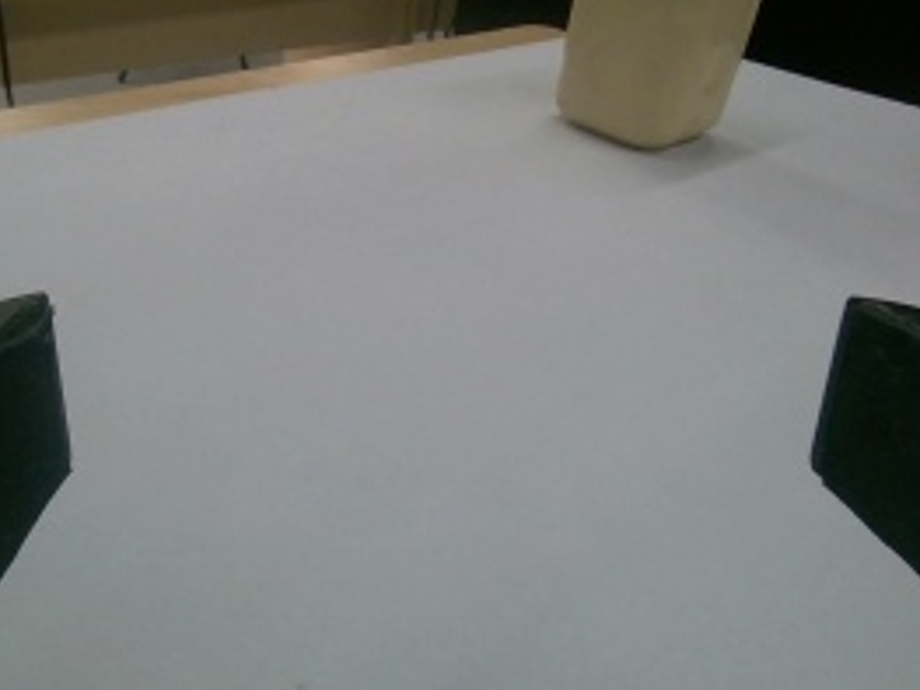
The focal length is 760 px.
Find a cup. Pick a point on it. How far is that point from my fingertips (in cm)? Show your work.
Where the fingertips would meet: pixel (428, 325), depth ≈ 11.2 cm
Cup: pixel (662, 8), depth ≈ 40.4 cm
Forward = object depth - fingertip depth = 40.4 - 11.2 = 29.2 cm
Right of the fingertips ≈ 15.2 cm
Down from the fingertips ≈ -16.4 cm
Distance = √(forward² + right² + down²) = √(29.2² + 15.2² + (-16.4)²) = 36.8 cm
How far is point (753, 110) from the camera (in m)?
0.528
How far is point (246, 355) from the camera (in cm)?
26.3
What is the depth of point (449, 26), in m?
1.983
